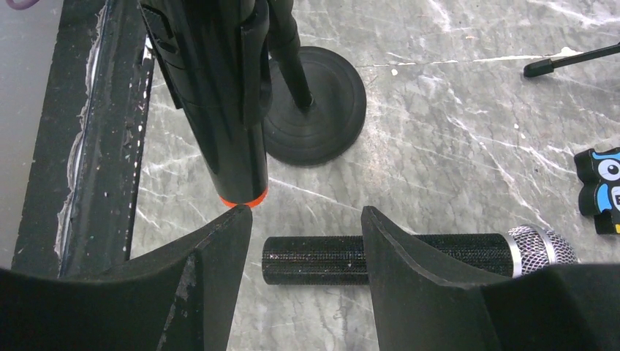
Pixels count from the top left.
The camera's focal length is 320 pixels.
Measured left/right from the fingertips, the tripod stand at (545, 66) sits 0.209m right.
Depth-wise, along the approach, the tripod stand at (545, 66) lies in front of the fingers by 0.172m.
